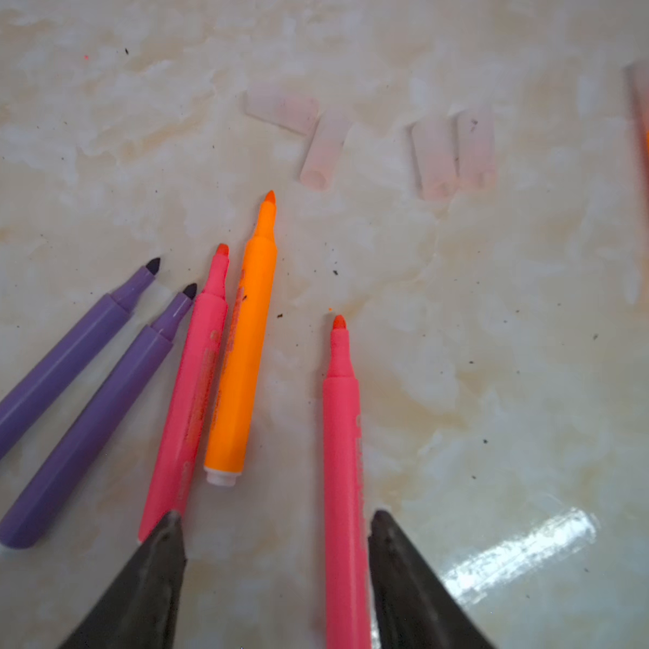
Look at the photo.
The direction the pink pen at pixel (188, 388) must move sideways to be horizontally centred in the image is right.
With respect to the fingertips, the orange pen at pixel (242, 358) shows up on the left side of the frame.
